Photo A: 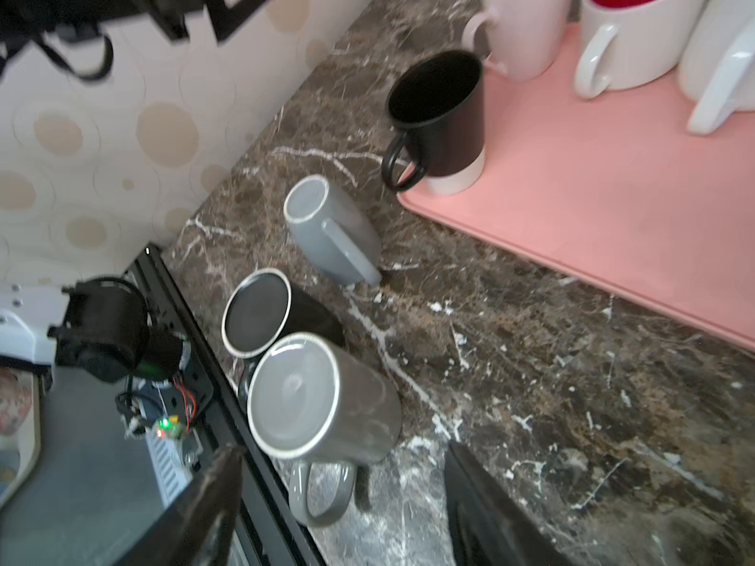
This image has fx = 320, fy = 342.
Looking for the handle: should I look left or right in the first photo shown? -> Right.
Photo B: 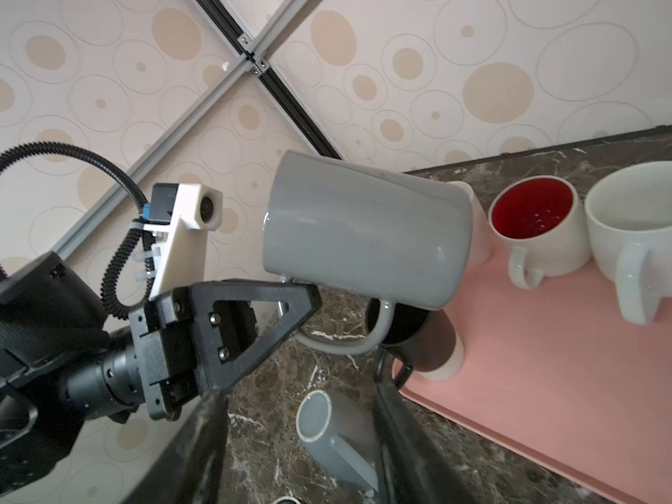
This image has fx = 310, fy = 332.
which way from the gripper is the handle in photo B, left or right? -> Right.
